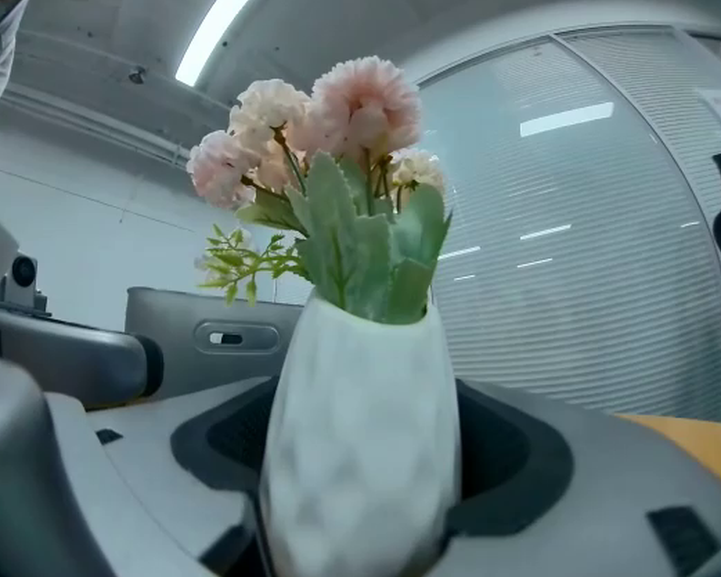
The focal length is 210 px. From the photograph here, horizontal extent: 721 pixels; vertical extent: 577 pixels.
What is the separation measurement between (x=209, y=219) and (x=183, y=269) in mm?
712

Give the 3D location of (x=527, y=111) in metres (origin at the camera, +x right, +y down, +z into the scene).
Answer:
(0.690, -0.727, 0.546)

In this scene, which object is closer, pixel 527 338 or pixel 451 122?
pixel 527 338

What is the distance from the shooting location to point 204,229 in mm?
2134

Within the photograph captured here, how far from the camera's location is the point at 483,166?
667mm

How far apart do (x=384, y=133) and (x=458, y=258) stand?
2.282 feet

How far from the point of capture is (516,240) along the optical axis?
57.4 cm

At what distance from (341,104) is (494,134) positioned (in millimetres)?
952

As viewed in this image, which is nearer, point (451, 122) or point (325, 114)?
point (325, 114)

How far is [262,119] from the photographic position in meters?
0.09

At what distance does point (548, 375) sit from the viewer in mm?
457

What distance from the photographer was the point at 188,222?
200.8cm

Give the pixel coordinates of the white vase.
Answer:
(357, 457)

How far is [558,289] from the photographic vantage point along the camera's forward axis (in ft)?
1.57

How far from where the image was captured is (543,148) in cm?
51.7

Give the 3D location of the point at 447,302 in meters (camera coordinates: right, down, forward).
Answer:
(0.306, 0.050, 0.701)

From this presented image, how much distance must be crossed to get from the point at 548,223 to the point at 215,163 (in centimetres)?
81.0

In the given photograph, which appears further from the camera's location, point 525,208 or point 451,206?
point 451,206
